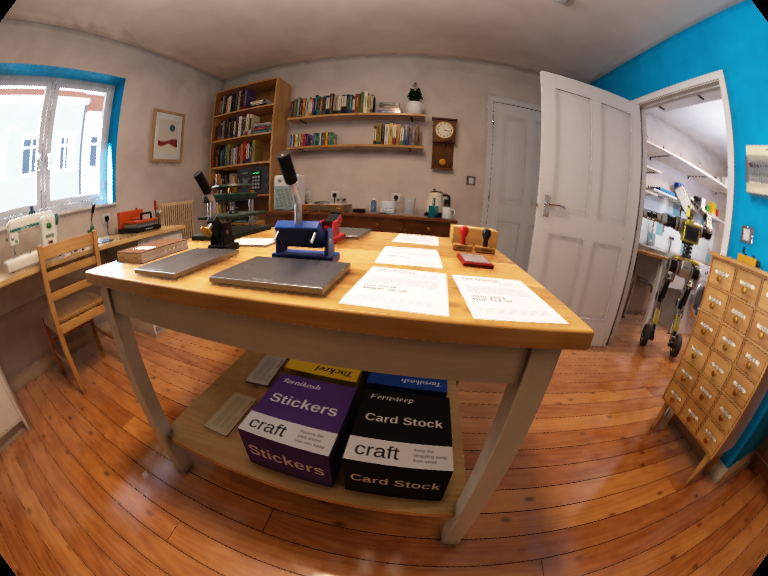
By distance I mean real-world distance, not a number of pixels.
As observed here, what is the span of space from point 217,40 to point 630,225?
12.103 feet

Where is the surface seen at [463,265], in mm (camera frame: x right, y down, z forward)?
(180, -51, 621)

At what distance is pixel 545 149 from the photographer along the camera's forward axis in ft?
4.88

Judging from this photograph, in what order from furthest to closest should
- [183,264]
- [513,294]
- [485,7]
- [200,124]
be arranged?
[200,124] → [485,7] → [183,264] → [513,294]

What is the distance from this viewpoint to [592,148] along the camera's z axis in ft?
4.59

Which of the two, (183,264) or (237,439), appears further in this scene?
(237,439)

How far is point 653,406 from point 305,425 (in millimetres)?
1954

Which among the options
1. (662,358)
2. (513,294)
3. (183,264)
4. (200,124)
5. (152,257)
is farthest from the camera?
(200,124)

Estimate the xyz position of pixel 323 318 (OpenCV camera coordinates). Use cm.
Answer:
(-8.0, 4.0, 36.5)

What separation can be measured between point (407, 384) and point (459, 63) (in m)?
2.81

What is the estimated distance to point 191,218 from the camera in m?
2.38

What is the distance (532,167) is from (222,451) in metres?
3.01

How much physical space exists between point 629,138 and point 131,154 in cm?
395.2

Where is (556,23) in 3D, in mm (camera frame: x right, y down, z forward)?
(1224, -1877, 1080)

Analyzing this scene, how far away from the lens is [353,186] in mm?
2582

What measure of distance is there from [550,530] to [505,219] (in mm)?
2476

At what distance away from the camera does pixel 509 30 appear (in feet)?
4.48

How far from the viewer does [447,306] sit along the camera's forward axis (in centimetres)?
38.4

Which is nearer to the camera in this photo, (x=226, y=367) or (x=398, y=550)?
(x=398, y=550)

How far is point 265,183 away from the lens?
2374 millimetres

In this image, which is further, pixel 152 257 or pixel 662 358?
pixel 662 358

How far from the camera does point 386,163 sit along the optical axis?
2.47 meters

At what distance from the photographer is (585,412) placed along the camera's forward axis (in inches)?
45.03
